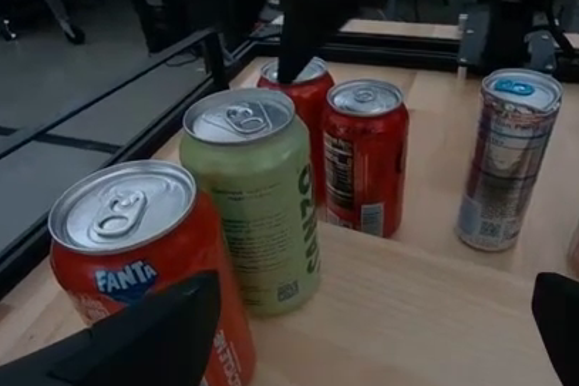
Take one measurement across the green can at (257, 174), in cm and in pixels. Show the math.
Physical size ≈ 13.1 cm
Opposite edges: (220, 92), (311, 295)
Apparent size = √((311 − 220)² + (295 − 92)²) = 222 px
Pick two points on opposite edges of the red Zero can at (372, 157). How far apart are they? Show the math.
Physical size ≈ 6.0 cm
Opposite edges: (325, 154), (404, 160)
Apparent size = √((404 − 325)² + (160 − 154)²) = 79 px
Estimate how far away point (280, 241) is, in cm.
24.5
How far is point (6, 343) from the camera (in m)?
0.328
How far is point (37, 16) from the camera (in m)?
3.237
